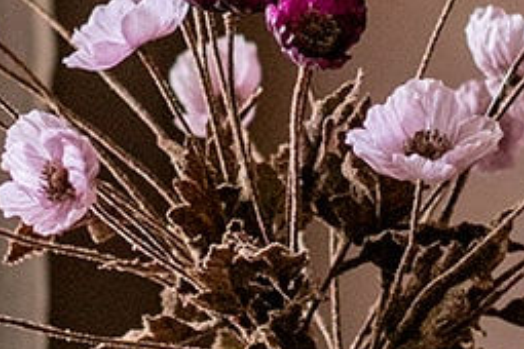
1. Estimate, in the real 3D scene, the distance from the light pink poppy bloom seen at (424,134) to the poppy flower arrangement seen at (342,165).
Approx. 12.6 cm
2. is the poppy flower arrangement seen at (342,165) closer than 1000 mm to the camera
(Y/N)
N
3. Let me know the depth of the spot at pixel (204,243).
Approx. 177.4 cm
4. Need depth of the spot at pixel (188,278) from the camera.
Approx. 176.0 cm
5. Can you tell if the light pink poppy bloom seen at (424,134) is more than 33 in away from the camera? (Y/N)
Y
